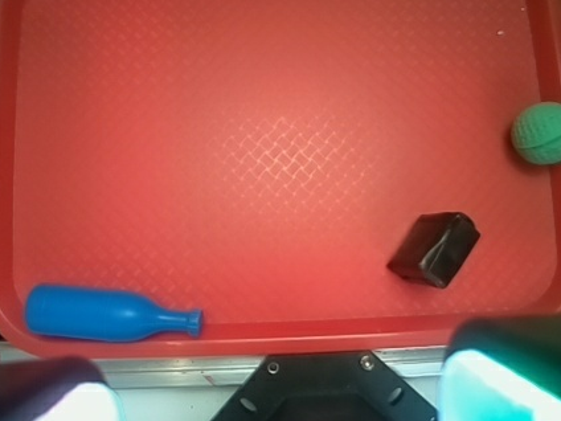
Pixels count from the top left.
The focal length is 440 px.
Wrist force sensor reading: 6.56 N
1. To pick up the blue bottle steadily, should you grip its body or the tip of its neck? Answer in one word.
Body
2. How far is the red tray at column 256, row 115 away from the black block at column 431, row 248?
0.15 metres.
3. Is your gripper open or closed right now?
It's open
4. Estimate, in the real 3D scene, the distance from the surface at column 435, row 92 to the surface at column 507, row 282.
0.14 metres.
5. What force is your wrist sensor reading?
6.56 N
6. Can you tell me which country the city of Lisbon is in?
Portugal
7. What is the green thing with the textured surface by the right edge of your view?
A green ball
